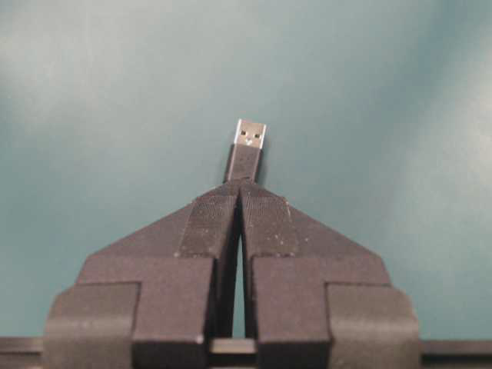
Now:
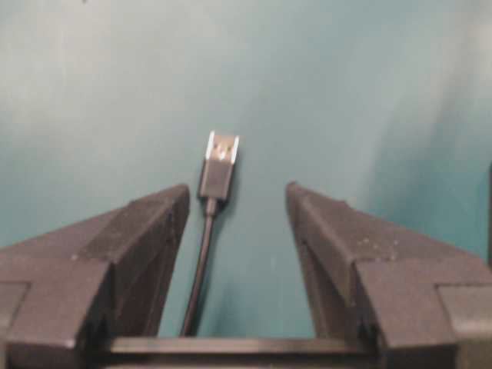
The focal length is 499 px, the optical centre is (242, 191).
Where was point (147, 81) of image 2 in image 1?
[197, 68]
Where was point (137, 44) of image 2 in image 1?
[188, 29]
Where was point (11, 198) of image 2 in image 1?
[61, 179]
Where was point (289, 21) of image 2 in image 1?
[339, 12]
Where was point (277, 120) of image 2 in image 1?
[325, 112]
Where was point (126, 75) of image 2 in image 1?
[176, 61]
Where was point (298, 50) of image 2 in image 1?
[348, 42]
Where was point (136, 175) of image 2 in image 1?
[184, 162]
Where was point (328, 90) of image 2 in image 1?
[377, 84]
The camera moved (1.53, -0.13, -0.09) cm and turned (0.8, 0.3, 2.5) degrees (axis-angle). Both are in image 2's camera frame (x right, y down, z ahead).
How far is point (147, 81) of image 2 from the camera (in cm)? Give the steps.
Match in image 1: (197, 68)
Lens distortion: small
With the camera's turn undone = (197, 68) rotated by (-0.8, -0.3, -2.5) degrees = (189, 77)
Disparity in x = 189 - 147 = 42 px
Pixels from centre = 189 - 242 = -53 px
Depth = (focal length * move right - pixels from centre * move ahead) / disparity = (499 * 1.53 - (-53) * (-0.09)) / 42 = (763.47 - 4.77) / 42 = 758.7 / 42 = 18.1 cm
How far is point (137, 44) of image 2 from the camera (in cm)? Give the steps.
Match in image 1: (188, 29)
Lens distortion: small
With the camera's turn undone = (188, 29) rotated by (-0.8, -0.3, -2.5) degrees = (179, 39)
Disparity in x = 179 - 137 = 42 px
Pixels from centre = 179 - 242 = -63 px
Depth = (focal length * move right - pixels from centre * move ahead) / disparity = (499 * 1.53 - (-63) * (-0.09)) / 42 = (763.47 - 5.67) / 42 = 757.8 / 42 = 18.0 cm
